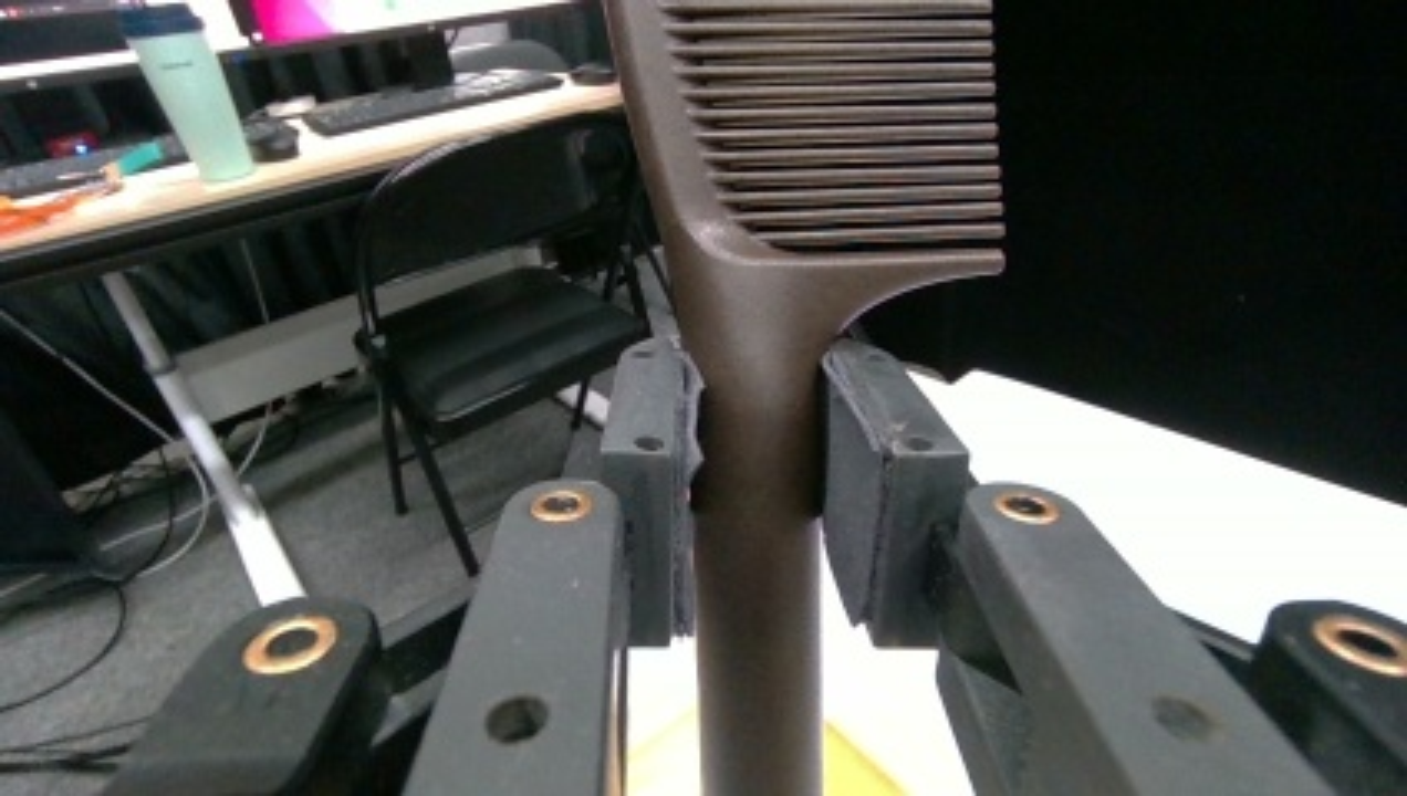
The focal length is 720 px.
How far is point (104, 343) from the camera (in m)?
1.427
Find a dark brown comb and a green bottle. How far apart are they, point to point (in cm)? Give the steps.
Dark brown comb: at (781, 333), depth ≈ 9.8 cm
Green bottle: at (180, 107), depth ≈ 87.1 cm
Offset in the image plane ≈ 73.5 cm
Depth offset = 87.1 − 9.8 = 77.3 cm
Total distance = √(offset in the image plane² + depth offset²) = √(73.5² + 77.3²) = 106.7 cm
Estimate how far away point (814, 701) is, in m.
0.116
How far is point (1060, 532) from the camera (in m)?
0.070
